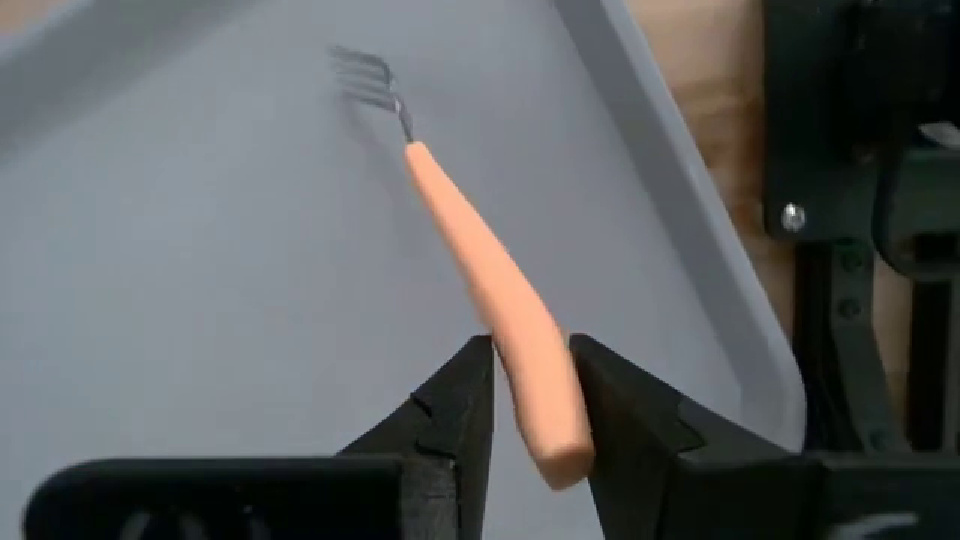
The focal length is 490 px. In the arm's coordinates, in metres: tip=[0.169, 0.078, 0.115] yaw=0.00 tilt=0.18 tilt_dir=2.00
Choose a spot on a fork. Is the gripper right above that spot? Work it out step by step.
Fork: pixel (489, 278)
Going straight down, the gripper lands at: (533, 354)
Offset right in the picture ≈ -0.010 m
Offset up in the picture ≈ 0.017 m
Picture right, in the arm's axes = (cos(yaw), sin(yaw)) = (cos(0.00), sin(0.00)) = (1.000, 0.000)
Picture up, in the arm's axes = (-sin(yaw), cos(yaw)) = (0.000, 1.000)
Move = offset right · picture right + offset up · picture up = -0.010 · (1.000, 0.000) + 0.017 · (0.000, 1.000) = (-0.010, 0.017) m
New position = tip + move = (0.169, 0.078) + (-0.010, 0.017) = (0.159, 0.095) m
Length of the move = √((-0.010)² + 0.017²) = 0.01972 m
Lined up (within 0.02 m)? 0.01972 < 0.02, so yes
